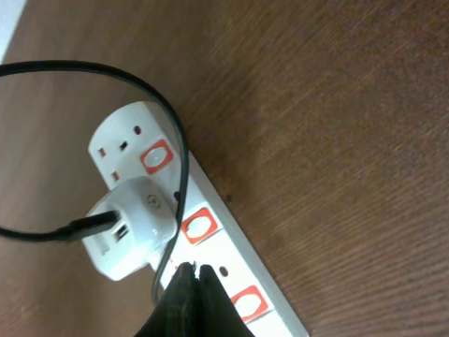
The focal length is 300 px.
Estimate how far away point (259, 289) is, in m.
0.176
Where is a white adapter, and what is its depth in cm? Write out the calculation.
Location: (121, 247)
Edges: (105, 197), (148, 257)
Size in the image = √((148 − 105)² + (257 − 197)²) = 74 px
Actual size ≈ 4.4 cm
Distance = focal length × actual size ÷ size in the image = 300 × 4.4 ÷ 74 = 17.8 cm
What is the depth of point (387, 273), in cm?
15.7
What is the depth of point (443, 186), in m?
0.141
